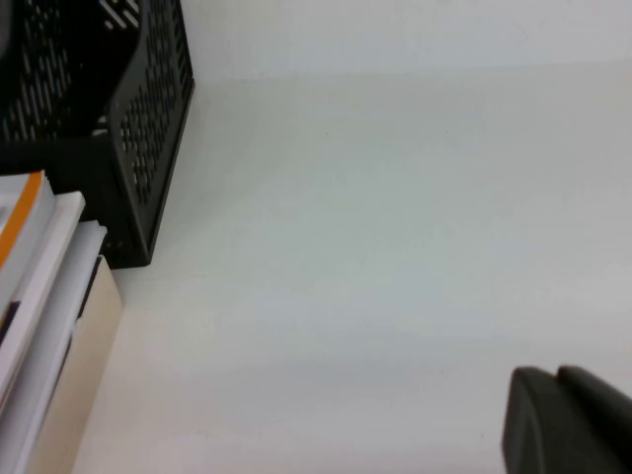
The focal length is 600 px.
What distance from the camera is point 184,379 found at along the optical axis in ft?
1.004

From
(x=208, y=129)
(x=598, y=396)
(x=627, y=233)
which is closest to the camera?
(x=598, y=396)

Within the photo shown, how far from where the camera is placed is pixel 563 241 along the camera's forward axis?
0.377 meters

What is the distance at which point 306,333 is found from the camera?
326mm

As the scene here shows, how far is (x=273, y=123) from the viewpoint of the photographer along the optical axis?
0.491m

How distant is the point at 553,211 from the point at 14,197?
0.326m

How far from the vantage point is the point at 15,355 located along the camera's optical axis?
0.247 meters

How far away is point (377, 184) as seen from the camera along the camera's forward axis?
1.401 ft

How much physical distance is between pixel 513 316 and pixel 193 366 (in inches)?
6.91

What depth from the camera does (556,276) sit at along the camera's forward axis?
355mm

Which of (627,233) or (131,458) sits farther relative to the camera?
(627,233)

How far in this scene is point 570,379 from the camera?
107 mm

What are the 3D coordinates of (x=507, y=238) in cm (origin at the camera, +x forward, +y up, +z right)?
(38.0, 0.8, 12.2)

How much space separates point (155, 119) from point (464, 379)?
0.259 meters

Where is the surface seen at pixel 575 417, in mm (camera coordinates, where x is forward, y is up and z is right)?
(94, -26, 40)

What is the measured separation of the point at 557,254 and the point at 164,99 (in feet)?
0.942

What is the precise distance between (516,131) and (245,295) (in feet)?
0.867

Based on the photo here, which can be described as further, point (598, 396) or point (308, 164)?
point (308, 164)

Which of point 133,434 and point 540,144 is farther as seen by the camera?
point 540,144

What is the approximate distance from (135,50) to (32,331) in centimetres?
19.0

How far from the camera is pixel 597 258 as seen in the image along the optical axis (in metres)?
0.366

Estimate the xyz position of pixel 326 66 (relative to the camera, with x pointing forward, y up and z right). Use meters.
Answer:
(0.548, 0.168, 0.011)

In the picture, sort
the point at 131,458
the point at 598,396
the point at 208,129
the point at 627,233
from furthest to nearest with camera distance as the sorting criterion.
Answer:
1. the point at 208,129
2. the point at 627,233
3. the point at 131,458
4. the point at 598,396
